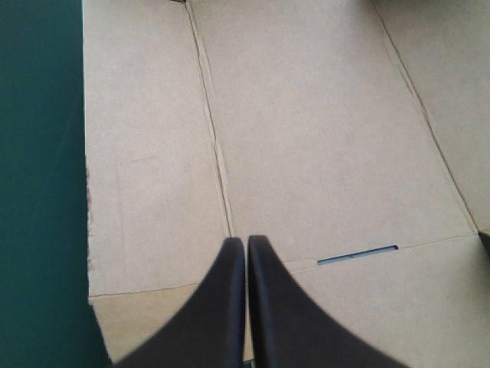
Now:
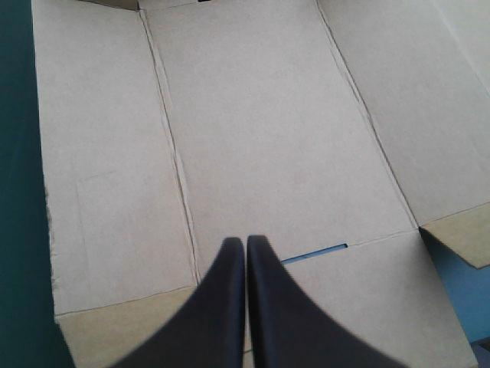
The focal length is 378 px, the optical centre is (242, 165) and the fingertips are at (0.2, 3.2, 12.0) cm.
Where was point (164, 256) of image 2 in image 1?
[201, 245]
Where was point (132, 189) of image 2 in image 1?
[171, 175]
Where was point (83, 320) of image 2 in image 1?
[117, 303]
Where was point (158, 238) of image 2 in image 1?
[196, 226]
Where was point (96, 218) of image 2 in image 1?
[134, 202]
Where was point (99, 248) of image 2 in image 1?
[136, 232]
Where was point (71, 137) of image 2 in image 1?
[114, 121]
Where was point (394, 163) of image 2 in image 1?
[451, 161]
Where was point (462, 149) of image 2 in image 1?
out of view
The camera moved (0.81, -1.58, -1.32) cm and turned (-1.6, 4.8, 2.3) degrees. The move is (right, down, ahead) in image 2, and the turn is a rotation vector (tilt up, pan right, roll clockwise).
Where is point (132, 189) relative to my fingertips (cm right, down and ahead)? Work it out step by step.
Same point in image 1: (171, 175)
Lens distortion: small
With the camera's turn undone = (171, 175) rotated by (1.6, -4.8, -2.3) degrees = (138, 168)
Shift in y = 168 - 189 = -21 px
Pixels from centre = 168 - 165 = 3 px
Depth = (focal length × move down - pixels from centre × move ahead) / shift = (378 × (-1.58) - 3 × (-1.32)) / (-21) = (-597.24 - (-3.96)) / (-21) = -593.28 / (-21) = 28.3 cm
Right of the camera = (x - centre x) × depth / focal length = (132 - 242) × 28.3 / 378 = -8.2 cm
Down from the camera = (y - centre y) × depth / focal length = (189 - 165) × 28.3 / 378 = 1.8 cm
Offset = (right, down, depth) - fingertips = (-8.2, 1.8, 28.3) - (0.2, 3.2, 12.0) = (-8.4, -1.4, 16.3) cm
Between the fingers? no
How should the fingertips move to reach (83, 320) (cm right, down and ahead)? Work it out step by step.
Same point in image 1: (117, 303)
Lens distortion: small
With the camera's turn undone = (117, 303) rotated by (1.6, -4.8, -2.3) degrees = (88, 301)
Shift in y = 301 - 320 = -19 px
Pixels from centre = 301 - 165 = 136 px
Depth = (focal length × move down - pixels from centre × move ahead) / shift = (378 × (-1.58) - 136 × (-1.32)) / (-19) = (-597.24 - (-179.52)) / (-19) = -417.72 / (-19) = 22.0 cm
Right of the camera = (x - centre x) × depth / focal length = (83 - 242) × 22.0 / 378 = -9.3 cm
Down from the camera = (y - centre y) × depth / focal length = (320 - 165) × 22.0 / 378 = 9.0 cm
Offset = (right, down, depth) - fingertips = (-9.3, 9.0, 22.0) - (0.2, 3.2, 12.0) = (-9.5, 5.8, 10.0) cm
Between the fingers? no
